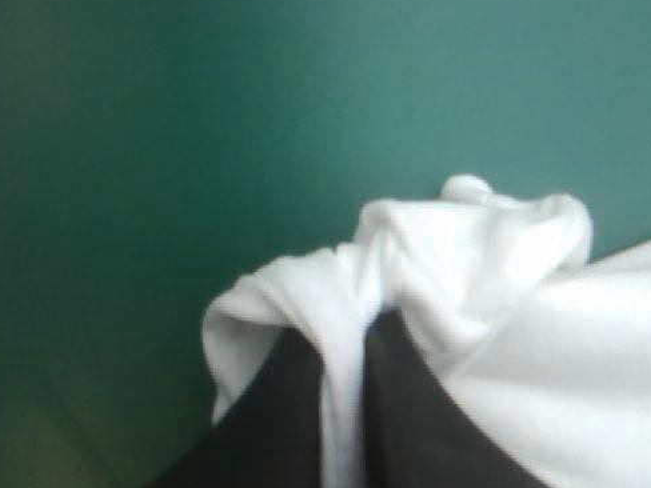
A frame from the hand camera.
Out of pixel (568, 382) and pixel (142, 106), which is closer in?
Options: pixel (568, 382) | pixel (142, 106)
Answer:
pixel (568, 382)
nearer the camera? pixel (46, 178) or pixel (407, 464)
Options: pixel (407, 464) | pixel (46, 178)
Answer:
pixel (407, 464)
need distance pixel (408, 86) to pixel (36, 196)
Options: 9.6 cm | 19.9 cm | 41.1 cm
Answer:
9.6 cm
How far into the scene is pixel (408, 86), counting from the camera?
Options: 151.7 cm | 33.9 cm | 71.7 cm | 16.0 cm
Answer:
16.0 cm
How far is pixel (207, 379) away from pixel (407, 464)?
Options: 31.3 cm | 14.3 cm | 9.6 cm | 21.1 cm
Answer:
9.6 cm
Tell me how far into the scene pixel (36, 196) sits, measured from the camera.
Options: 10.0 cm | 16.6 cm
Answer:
16.6 cm
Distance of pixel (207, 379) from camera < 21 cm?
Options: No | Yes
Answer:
Yes
